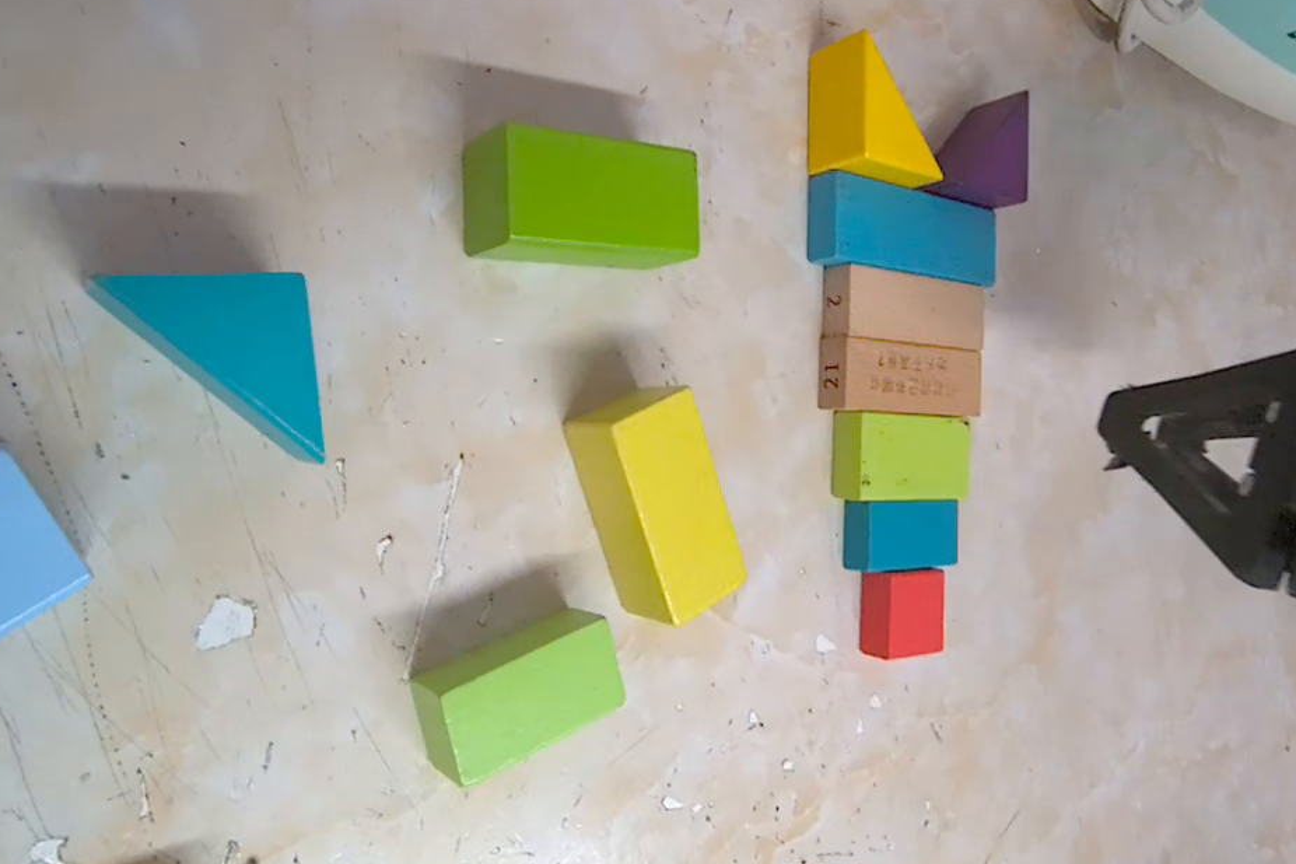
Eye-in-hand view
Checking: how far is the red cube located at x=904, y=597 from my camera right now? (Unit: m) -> 0.348 m.
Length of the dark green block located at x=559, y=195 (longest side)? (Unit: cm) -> 6.5 cm.
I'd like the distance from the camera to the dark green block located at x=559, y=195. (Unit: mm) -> 248 mm.
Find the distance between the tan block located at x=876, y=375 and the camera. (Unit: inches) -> 13.4 in.
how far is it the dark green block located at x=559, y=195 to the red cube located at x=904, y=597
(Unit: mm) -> 190 mm.
